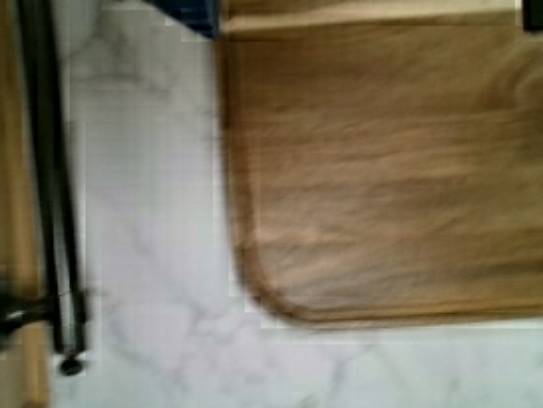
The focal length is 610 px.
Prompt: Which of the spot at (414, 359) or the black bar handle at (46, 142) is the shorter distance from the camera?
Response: The black bar handle at (46, 142) is nearer.

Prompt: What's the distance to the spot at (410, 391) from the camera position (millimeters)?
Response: Roughly 455 millimeters.

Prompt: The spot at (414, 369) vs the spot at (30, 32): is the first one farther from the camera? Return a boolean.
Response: True

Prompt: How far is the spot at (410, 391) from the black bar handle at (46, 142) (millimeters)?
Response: Roughly 306 millimeters in a straight line.

